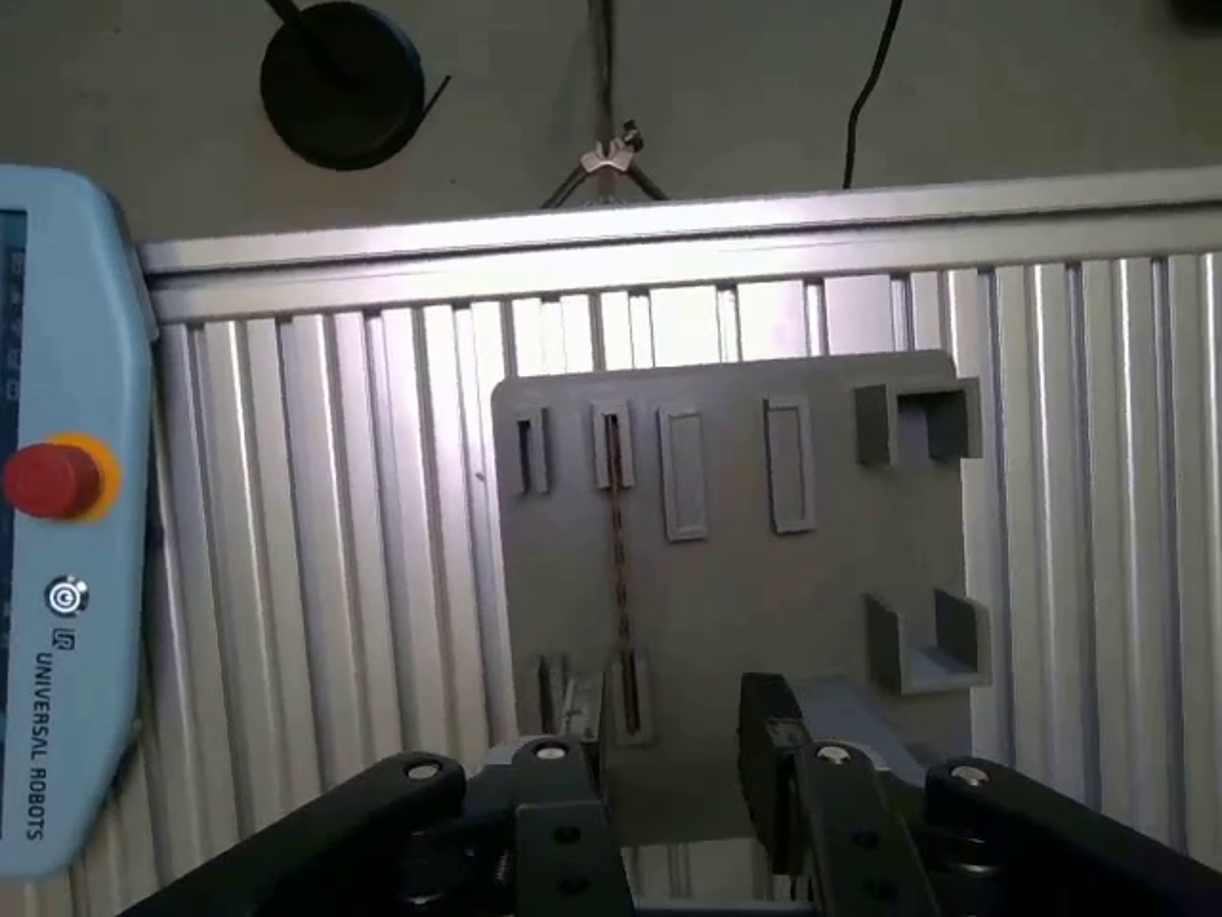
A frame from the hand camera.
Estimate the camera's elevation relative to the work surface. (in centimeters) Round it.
34

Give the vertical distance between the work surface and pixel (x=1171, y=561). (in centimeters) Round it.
0

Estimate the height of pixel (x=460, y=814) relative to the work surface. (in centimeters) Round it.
23

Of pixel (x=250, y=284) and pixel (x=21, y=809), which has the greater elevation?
pixel (x=21, y=809)

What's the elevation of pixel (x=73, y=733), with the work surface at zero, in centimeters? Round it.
3

